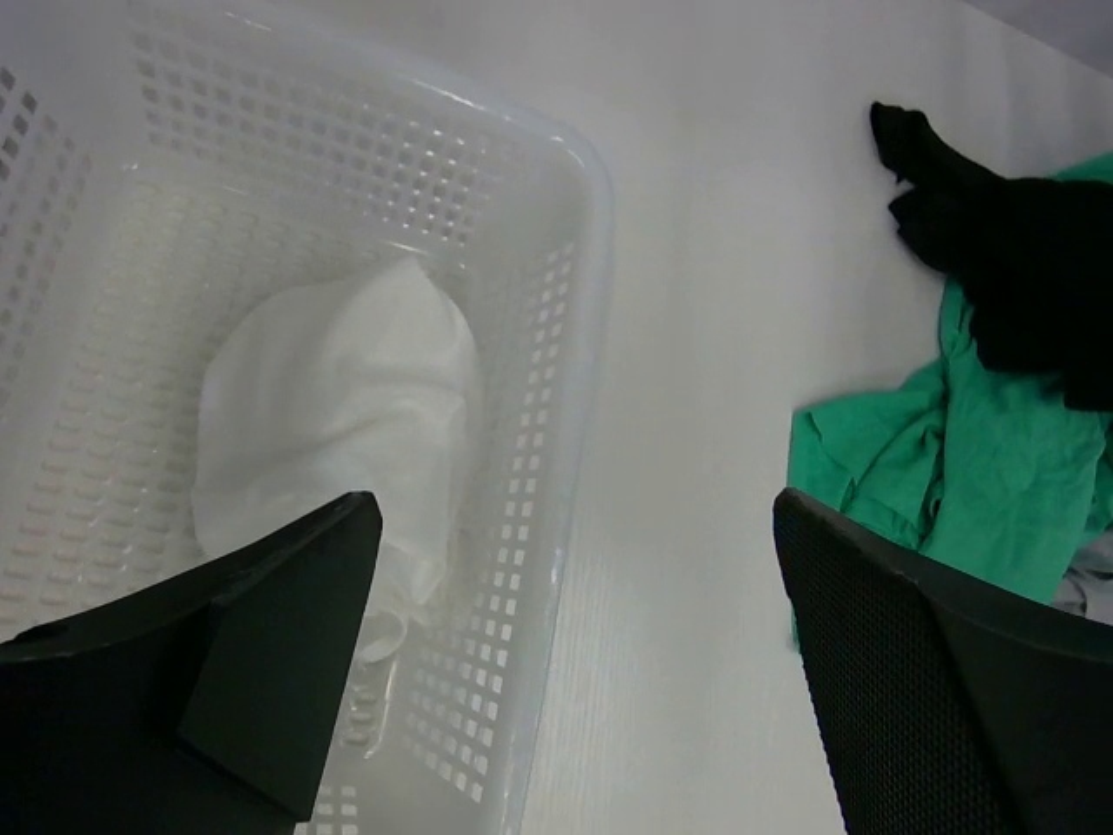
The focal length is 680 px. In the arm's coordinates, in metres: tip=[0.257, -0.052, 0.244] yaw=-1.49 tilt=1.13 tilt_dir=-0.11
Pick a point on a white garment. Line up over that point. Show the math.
White garment: at (348, 418)
Spot straight below the gripper: (428, 538)
Gap right in the image ≈ -0.038 m
Gap up in the image ≈ 0.050 m
Image right, in the arm's axes = (cos(yaw), sin(yaw)) = (cos(-1.49), sin(-1.49)) = (0.081, -0.997)
Image up, in the arm's axes = (-sin(yaw), cos(yaw)) = (0.997, 0.081)
Move = gap right × image right + gap up × image up = -0.038 × (0.081, -0.997) + 0.050 × (0.997, 0.081) = (0.047, 0.042) m
New position = tip + move = (0.257, -0.052) + (0.047, 0.042) = (0.304, -0.010) m
Length of the move = √(0.047² + 0.042²) = 0.063 m
Lined up to begin with (within 0.02 m)? 0.063 ≥ 0.02, so no
